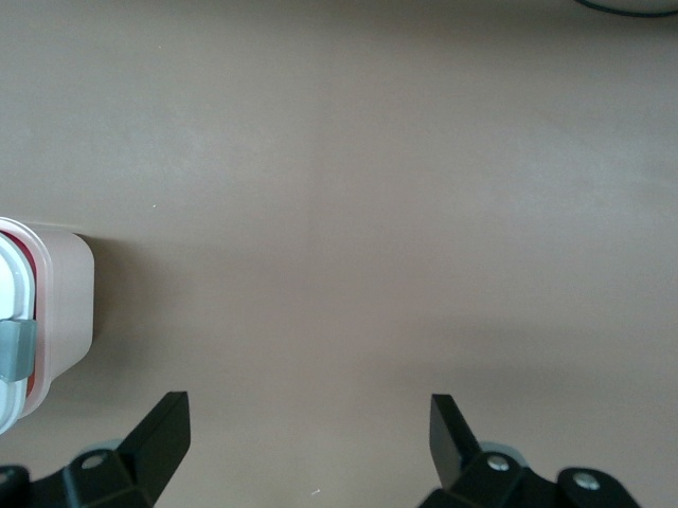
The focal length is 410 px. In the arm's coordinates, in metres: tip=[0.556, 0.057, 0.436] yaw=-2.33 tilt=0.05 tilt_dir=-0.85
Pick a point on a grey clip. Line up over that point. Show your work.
Grey clip: pixel (14, 349)
Spot straight below the gripper: (330, 276)
Gap right in the picture ≈ -0.341 m
Gap up in the picture ≈ -0.058 m
Picture right, in the arm's axes = (cos(yaw), sin(yaw)) = (cos(-2.33), sin(-2.33)) = (-0.688, -0.725)
Picture up, in the arm's axes = (-sin(yaw), cos(yaw)) = (0.725, -0.688)
Move = gap right × picture right + gap up × picture up = -0.341 × (-0.688, -0.725) + (-0.058) × (0.725, -0.688) = (0.193, 0.287) m
Goal = tip + move = (0.556, 0.057) + (0.193, 0.287) = (0.749, 0.344) m
Length of the move = √(0.193² + 0.287²) = 0.346 m
Lined up to begin with (within 0.02 m)? 0.346 ≥ 0.02, so no
